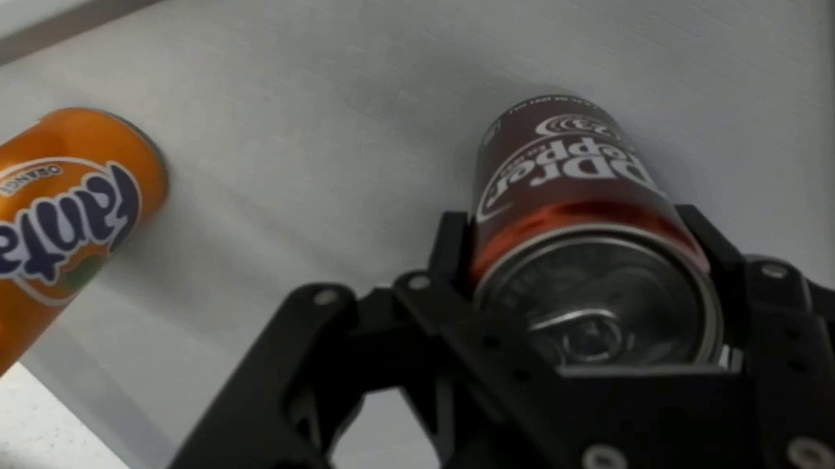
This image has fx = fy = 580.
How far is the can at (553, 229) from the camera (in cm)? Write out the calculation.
Physical size ≈ 5.1 cm
Edge pixels: (472, 229), (688, 231)
Apparent size = √((688 − 472)² + (231 − 229)²) = 216 px
Depth = focal length × physical size ÷ apparent size = 580 × 5.1 ÷ 216 = 13.7 cm
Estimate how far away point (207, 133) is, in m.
0.240
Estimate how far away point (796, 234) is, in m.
0.248
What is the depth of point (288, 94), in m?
0.229
